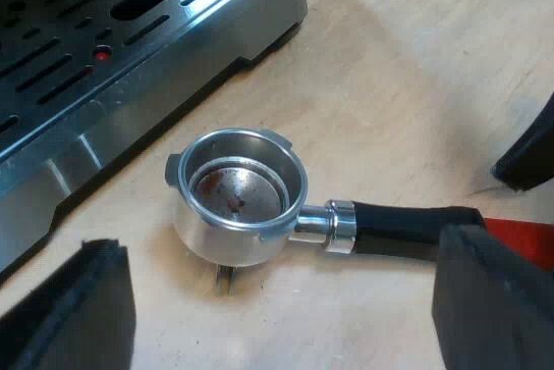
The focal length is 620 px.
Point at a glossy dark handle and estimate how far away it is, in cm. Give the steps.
Position in the image: (394, 231)
Opposite edges: (417, 258), (419, 209)
Apparent size = √((419 - 417)² + (258 - 209)²) = 49 px
Actual size ≈ 2.4 cm
Distance from the camera = focal length × actual size / apparent size = 620 × 2.4 / 49 = 30.4 cm
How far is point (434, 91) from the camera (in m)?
0.420
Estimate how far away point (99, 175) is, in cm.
35.2
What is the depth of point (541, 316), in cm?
8.2
